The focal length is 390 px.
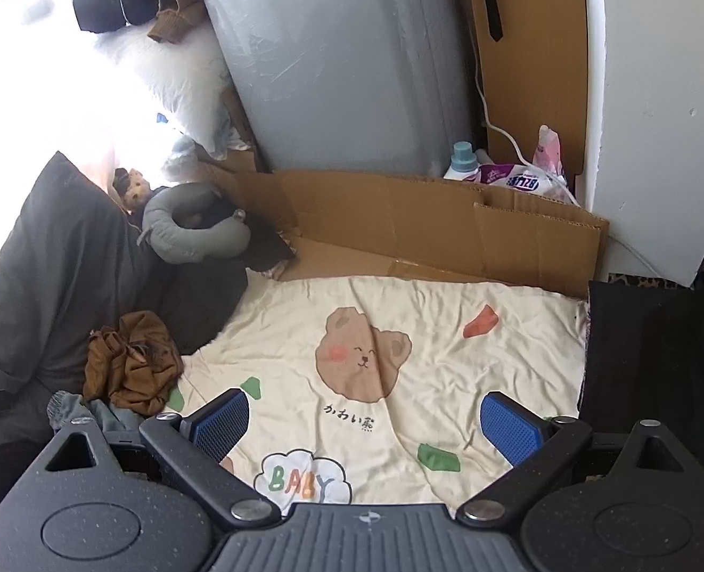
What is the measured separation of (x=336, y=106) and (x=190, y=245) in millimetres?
478

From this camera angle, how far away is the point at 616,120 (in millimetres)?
464

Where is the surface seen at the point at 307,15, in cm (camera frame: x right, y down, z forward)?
(-9.3, -52.6, 63.9)

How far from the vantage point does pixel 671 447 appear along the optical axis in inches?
2.43

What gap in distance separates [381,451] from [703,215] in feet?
2.30

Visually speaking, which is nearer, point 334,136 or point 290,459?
point 290,459

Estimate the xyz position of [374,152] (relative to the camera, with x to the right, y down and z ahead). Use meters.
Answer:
(0.047, -0.291, 0.831)

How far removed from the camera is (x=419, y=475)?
1.919ft

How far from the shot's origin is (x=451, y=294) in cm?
82.5

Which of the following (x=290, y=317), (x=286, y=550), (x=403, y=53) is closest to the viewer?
(x=286, y=550)

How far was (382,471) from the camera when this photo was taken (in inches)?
23.95

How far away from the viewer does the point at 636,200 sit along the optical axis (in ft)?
1.74

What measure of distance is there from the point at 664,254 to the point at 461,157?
45.8 centimetres

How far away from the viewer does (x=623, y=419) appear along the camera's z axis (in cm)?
46.1

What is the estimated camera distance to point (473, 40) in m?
0.77

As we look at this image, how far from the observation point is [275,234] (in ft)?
3.57

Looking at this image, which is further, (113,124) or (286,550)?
(113,124)

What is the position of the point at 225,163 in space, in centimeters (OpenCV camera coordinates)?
(-34.1, -32.9, 99.8)

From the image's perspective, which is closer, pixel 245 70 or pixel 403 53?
pixel 403 53

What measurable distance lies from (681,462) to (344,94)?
82.0 cm

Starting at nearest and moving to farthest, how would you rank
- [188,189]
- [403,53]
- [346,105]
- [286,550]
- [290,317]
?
[286,550], [403,53], [346,105], [290,317], [188,189]

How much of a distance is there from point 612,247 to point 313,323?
2.078 feet

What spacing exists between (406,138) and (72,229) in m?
0.81
